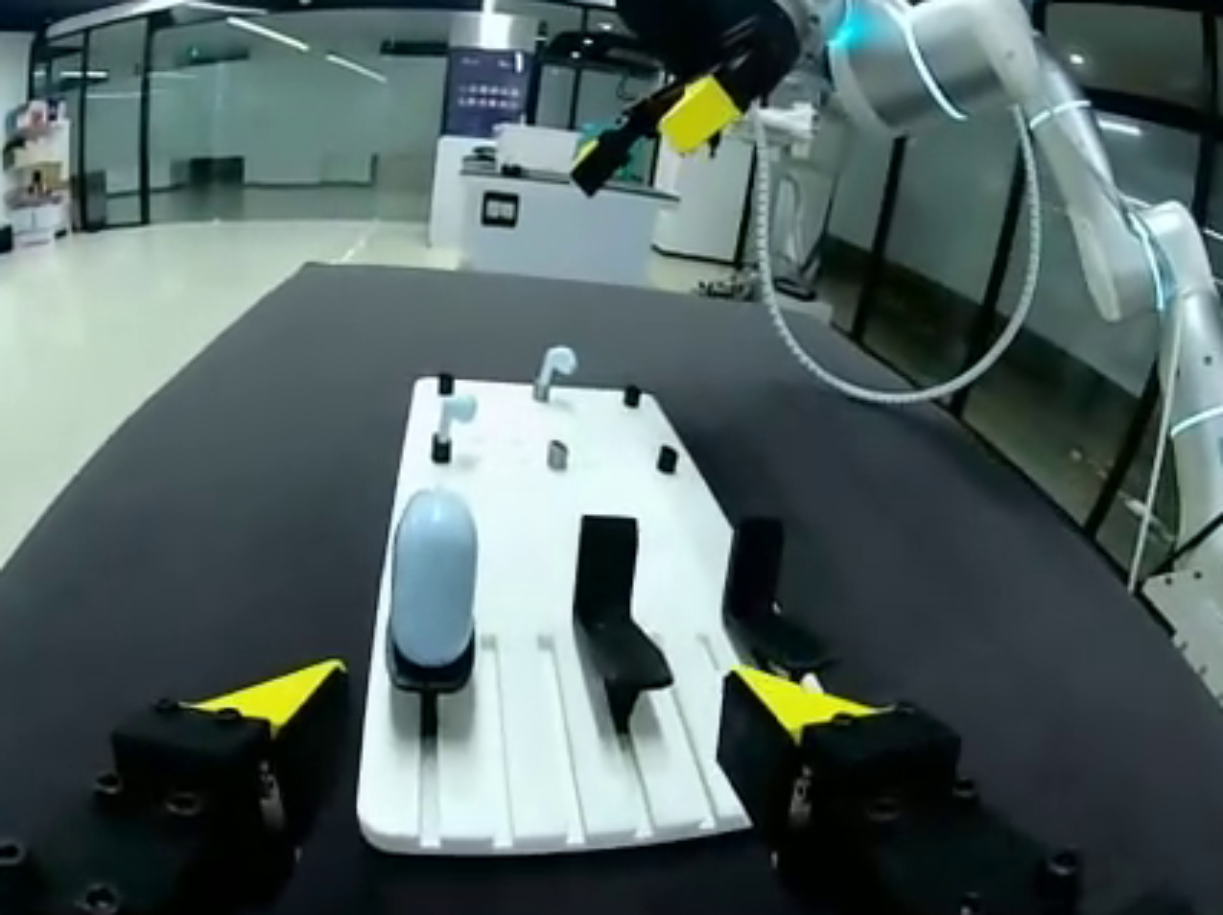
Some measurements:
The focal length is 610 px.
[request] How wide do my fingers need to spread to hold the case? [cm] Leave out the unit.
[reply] 2.3
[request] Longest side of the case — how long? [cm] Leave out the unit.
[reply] 5.8
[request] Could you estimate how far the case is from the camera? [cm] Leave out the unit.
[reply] 16.1
